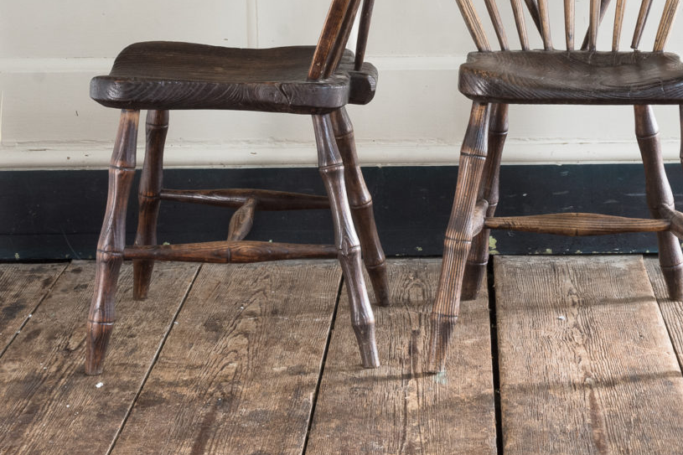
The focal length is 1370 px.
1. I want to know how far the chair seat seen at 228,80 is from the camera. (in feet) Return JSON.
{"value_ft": 6.4}
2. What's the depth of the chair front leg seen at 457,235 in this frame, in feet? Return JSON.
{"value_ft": 6.6}
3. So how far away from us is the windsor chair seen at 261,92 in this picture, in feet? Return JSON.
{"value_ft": 6.4}
